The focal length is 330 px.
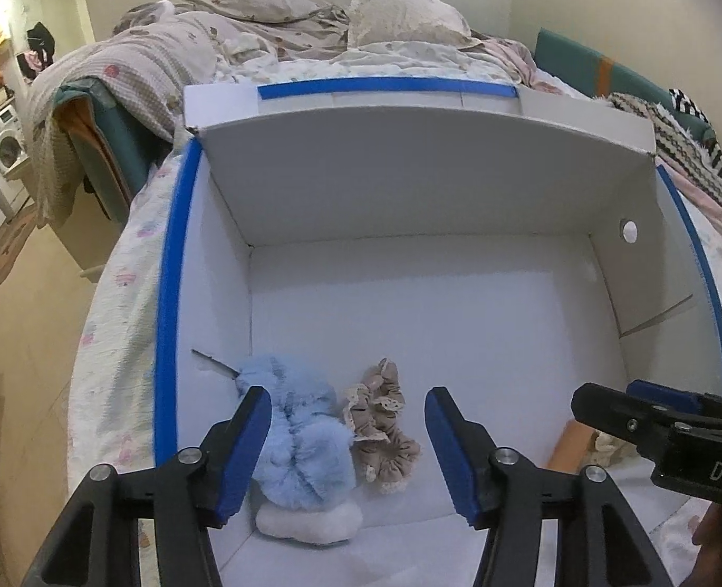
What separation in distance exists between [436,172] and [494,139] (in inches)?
1.74

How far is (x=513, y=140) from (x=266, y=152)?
146mm

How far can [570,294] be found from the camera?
0.247 m

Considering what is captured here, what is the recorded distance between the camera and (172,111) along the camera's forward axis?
39.6 cm

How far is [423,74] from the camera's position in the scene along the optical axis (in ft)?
2.138

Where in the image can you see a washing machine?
(9, 151)

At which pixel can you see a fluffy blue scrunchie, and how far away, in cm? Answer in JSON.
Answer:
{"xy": [299, 449], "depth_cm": 16.1}

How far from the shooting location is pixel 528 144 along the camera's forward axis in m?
0.170

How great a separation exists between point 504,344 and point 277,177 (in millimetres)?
198

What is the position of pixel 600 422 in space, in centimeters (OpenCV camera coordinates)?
(10.7, 5.5, 10.6)

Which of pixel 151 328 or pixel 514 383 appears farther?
pixel 151 328

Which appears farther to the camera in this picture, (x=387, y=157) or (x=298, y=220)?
(x=298, y=220)

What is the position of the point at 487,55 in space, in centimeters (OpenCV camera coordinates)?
(40.8, -76.0, 77.3)

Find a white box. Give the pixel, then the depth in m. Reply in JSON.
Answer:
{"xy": [404, 180], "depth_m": 0.199}

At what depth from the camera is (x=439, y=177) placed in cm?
19.9

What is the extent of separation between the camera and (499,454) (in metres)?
0.072

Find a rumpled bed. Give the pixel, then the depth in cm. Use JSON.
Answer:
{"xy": [104, 286], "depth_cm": 26.2}

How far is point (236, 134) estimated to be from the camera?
14.8cm

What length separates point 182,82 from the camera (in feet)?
1.472

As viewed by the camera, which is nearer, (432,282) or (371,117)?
(371,117)

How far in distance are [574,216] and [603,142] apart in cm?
9.2

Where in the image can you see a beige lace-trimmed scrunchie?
[383, 428]
